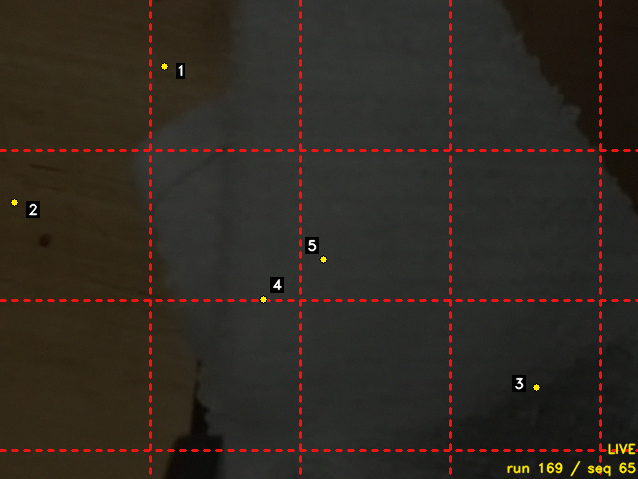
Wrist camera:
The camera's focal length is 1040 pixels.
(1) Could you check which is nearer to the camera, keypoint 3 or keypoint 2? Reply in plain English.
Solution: Checking keypoint 3 against keypoint 2, the one with less depth is keypoint 3.
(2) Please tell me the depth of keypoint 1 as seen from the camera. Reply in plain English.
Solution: From the lens, keypoint 1 is about 34.2cm away.
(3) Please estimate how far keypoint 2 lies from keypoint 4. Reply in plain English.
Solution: The real-world distance between keypoint 2 and keypoint 4 is approximately 19.8cm.
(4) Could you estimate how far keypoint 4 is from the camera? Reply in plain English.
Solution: Seen from the camera, keypoint 4 lies at a depth of 17.8cm.
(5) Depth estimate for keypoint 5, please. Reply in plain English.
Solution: From the viewpoint of this photo, keypoint 5 is 17.9cm away.
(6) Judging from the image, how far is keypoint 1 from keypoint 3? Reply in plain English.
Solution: Between keypoint 1 and keypoint 3, the distance is 20.1cm.
